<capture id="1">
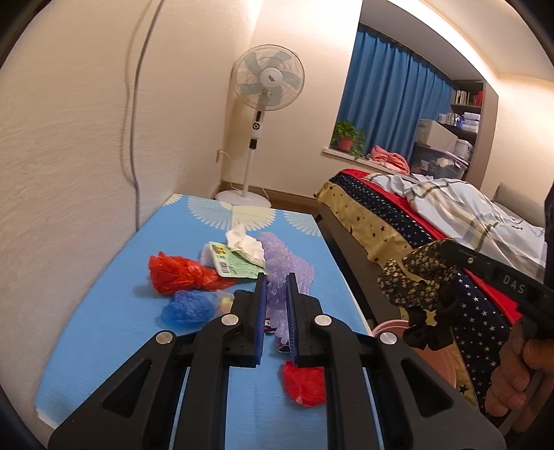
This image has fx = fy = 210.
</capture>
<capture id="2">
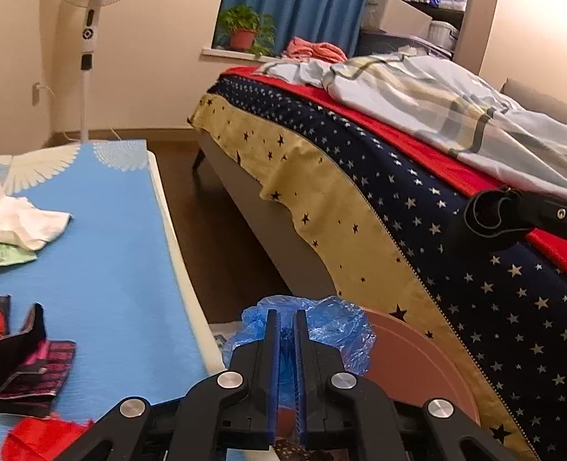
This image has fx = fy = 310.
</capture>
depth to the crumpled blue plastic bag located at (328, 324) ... 5.4 in
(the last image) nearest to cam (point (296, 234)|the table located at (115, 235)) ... The table located at (115, 235)
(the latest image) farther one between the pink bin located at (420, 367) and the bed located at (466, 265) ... The pink bin
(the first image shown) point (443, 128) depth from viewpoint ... 68.4 in
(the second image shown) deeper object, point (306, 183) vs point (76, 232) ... Point (306, 183)
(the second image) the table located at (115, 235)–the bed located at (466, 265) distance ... 13.9 in
